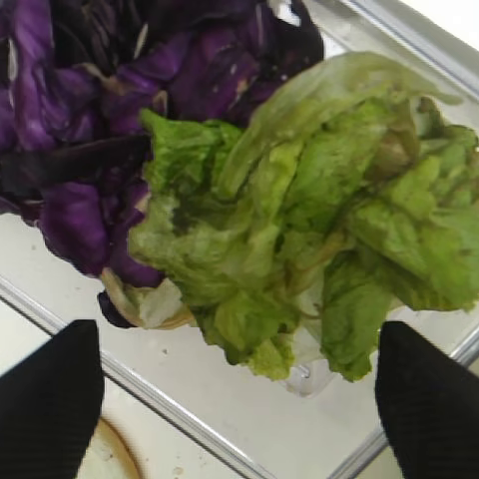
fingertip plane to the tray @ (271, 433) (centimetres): 6.6
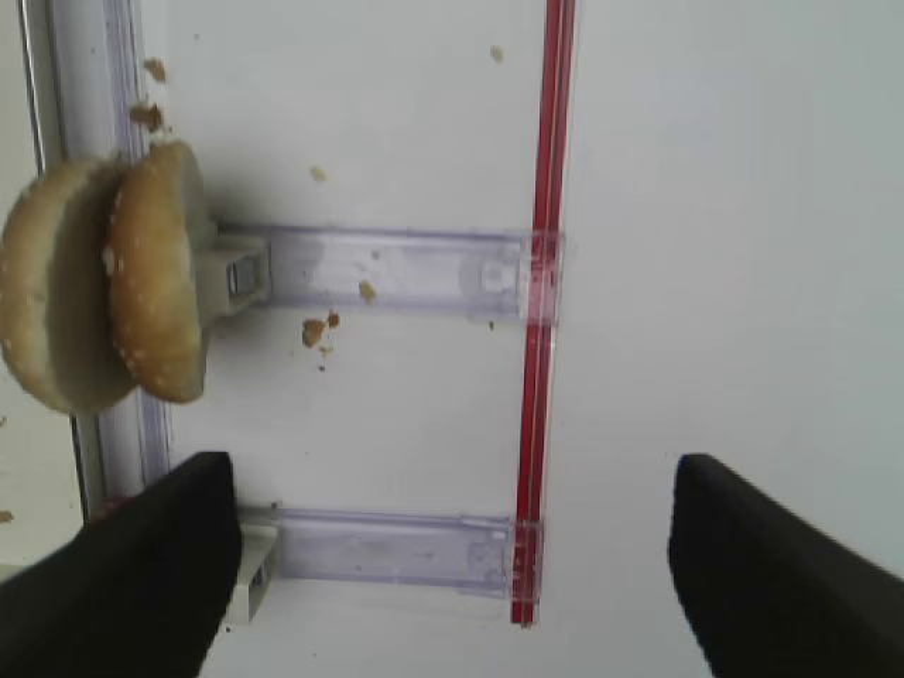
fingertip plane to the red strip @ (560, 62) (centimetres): 17.4
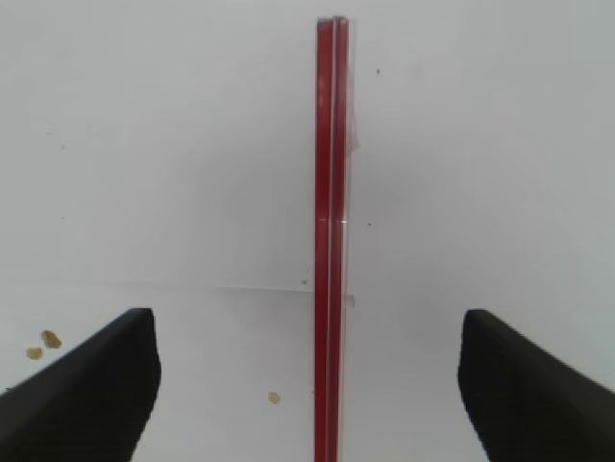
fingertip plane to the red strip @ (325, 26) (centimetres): 7.0
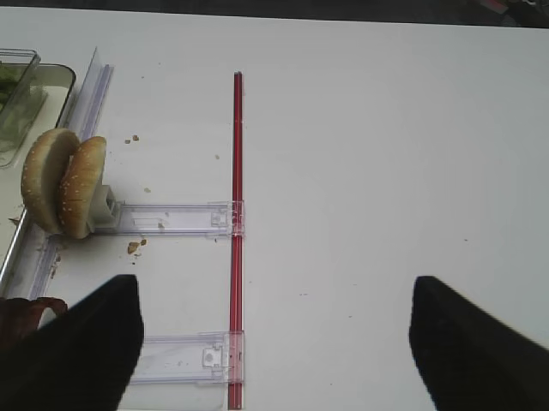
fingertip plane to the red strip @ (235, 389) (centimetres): 14.3
